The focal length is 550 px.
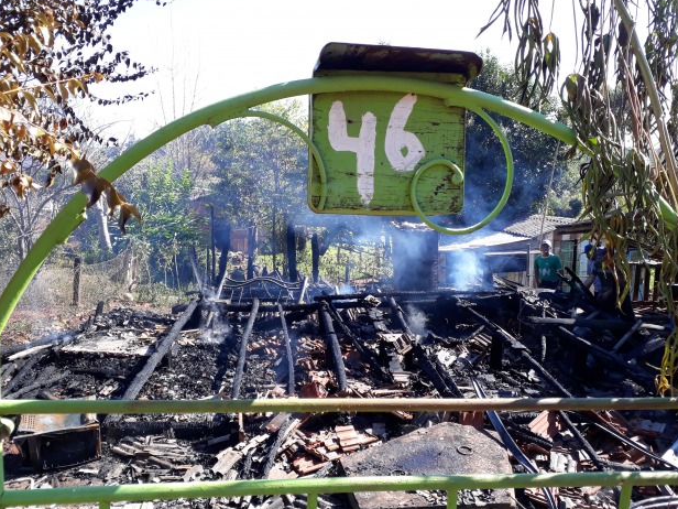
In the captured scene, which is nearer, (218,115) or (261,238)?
(218,115)

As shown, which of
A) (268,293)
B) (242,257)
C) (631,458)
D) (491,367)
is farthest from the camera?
(242,257)

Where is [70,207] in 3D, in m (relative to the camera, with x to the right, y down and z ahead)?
(-0.97, -0.17, 1.99)

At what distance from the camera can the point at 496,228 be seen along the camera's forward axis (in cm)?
2715

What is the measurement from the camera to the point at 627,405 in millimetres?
2071

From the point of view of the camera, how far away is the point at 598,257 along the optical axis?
12356 mm

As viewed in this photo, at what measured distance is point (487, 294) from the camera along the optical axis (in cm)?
1216

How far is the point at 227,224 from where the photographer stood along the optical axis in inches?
887

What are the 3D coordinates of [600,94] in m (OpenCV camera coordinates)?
(1.15, -0.70, 2.42)

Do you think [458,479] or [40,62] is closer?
[458,479]

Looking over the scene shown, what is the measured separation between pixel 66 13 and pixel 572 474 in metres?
5.69

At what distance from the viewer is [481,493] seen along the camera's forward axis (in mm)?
5376

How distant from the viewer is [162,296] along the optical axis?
18.6 metres

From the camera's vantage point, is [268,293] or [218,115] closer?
[218,115]

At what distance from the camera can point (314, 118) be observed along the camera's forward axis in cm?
235

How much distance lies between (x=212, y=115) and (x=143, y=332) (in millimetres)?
10421

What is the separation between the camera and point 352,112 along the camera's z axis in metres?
2.37

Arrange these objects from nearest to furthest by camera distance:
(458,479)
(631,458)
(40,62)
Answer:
(458,479)
(40,62)
(631,458)

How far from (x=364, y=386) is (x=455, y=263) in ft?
52.9

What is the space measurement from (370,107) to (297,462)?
5075 millimetres

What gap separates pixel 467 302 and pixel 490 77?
50.0 feet

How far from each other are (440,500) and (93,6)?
23.9ft

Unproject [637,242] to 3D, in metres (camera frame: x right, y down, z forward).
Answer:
(1.25, -0.05, 2.30)
